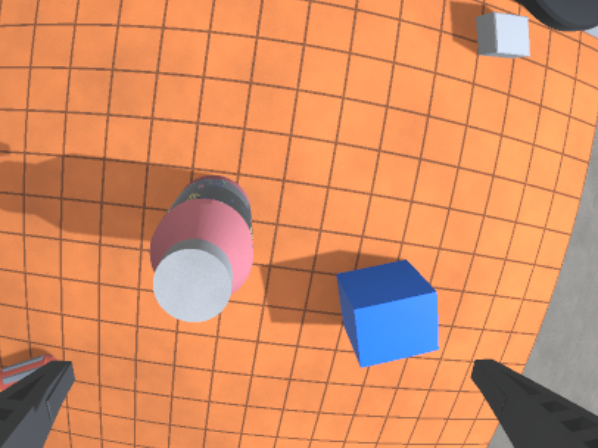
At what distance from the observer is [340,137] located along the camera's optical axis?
28.2 cm

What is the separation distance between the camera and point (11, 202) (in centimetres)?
26.7

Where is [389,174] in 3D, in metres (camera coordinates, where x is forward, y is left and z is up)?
(0.292, -0.058, 0.032)

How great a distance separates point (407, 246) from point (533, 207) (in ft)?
0.339

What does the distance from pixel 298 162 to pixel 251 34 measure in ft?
0.274

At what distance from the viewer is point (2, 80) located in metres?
0.246

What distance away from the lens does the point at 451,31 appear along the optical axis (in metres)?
0.272

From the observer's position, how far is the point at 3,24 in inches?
9.32

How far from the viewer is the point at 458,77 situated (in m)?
0.280

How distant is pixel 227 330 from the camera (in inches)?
12.10

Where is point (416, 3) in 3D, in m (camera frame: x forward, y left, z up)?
(0.265, -0.077, 0.139)

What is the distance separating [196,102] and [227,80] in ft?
0.075

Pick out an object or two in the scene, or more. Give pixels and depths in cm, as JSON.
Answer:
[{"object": "bottle", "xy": [201, 246], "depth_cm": 16.9}, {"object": "screwdriver", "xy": [8, 376], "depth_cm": 27.9}, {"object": "block", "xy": [388, 313], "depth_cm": 25.4}]

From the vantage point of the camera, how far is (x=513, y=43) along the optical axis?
252 millimetres

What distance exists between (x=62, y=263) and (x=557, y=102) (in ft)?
1.195
